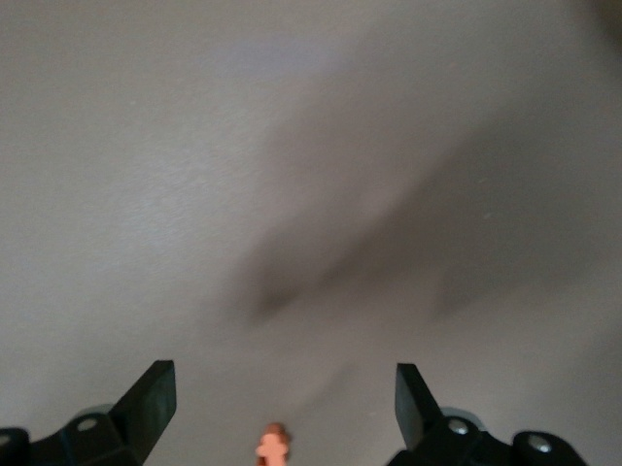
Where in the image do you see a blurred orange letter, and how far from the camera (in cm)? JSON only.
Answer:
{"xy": [273, 447], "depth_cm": 20.9}

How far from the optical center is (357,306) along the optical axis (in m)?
0.199

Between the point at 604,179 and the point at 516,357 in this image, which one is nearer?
the point at 604,179

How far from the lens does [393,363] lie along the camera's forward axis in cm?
20.6

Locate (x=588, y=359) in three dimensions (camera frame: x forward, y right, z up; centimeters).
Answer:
(20.2, 15.0, -6.8)

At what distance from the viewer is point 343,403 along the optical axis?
8.35 inches

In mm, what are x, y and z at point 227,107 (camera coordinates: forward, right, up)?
(179, -41, 61)

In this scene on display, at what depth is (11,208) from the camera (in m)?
0.193

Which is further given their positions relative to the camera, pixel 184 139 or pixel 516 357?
pixel 516 357

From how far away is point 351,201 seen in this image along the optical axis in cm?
18.7

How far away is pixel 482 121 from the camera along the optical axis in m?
0.177

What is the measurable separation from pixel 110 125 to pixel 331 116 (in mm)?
108

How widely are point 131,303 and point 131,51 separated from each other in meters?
0.127

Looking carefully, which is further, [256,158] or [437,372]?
[437,372]

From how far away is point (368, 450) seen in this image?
219mm

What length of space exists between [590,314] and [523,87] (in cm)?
12.3

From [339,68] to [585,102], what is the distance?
4.56 inches

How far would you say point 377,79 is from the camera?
17.4 cm
